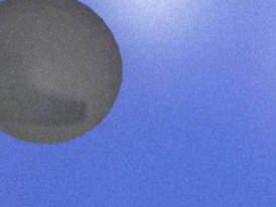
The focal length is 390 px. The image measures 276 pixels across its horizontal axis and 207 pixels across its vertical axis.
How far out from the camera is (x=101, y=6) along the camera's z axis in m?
0.197

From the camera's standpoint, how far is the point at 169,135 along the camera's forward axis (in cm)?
21.8

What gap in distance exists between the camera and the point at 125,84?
21.0 centimetres

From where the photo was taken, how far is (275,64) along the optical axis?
0.652 feet

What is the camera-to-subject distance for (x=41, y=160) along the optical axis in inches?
9.07

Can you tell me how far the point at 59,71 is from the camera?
0.144m

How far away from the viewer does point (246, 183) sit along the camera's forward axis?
22.4cm

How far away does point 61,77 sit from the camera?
0.145 meters
